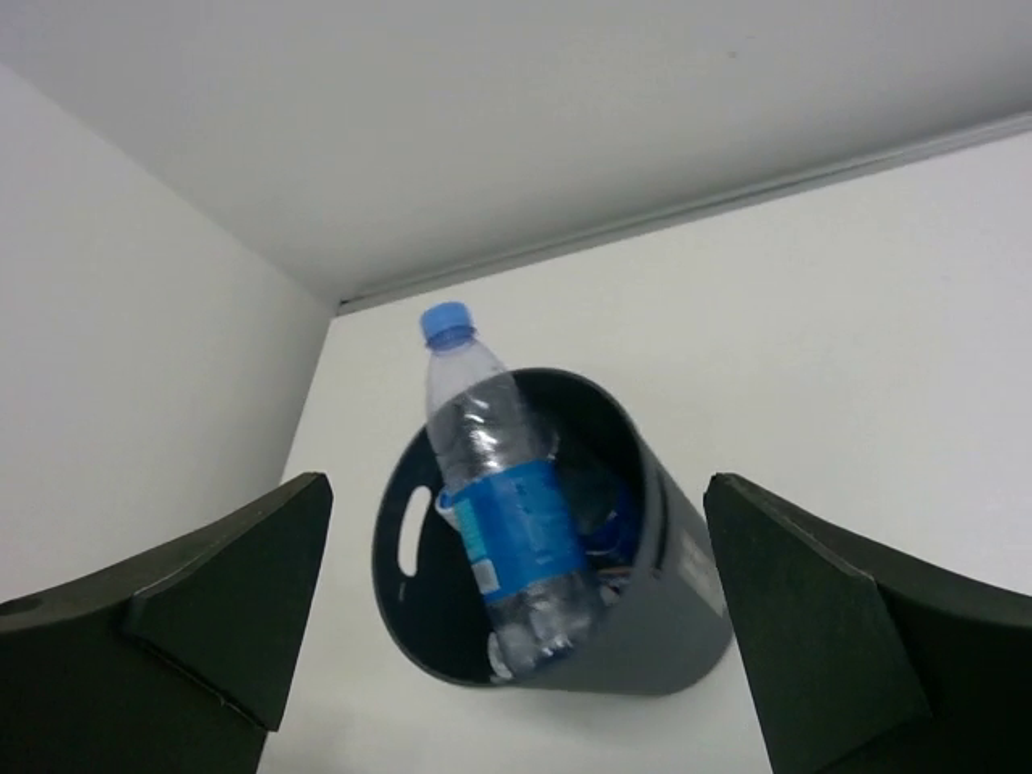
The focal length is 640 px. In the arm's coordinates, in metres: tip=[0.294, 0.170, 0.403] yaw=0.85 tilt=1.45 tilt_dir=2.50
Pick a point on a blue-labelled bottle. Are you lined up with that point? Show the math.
Blue-labelled bottle: at (518, 531)
Where the gripper would land, going straight down: (822, 692)
Error right in the image ≈ -0.103 m
Error up in the image ≈ 0.063 m
Image right, in the arm's axes = (cos(yaw), sin(yaw)) = (cos(0.85), sin(0.85)) = (0.660, 0.751)
Image up, in the arm's axes = (-sin(yaw), cos(yaw)) = (-0.751, 0.660)
Move = error right * image right + error up * image up = -0.103 * (0.660, 0.751) + 0.063 * (-0.751, 0.660) = (-0.115, -0.036) m
Target = tip + move = (0.294, 0.170) + (-0.115, -0.036) = (0.179, 0.134) m
Length of the move = sqrt((-0.115)^2 + (-0.036)^2) = 0.121 m
Lined up (within 0.02 m)? 0.121 >= 0.02, so no
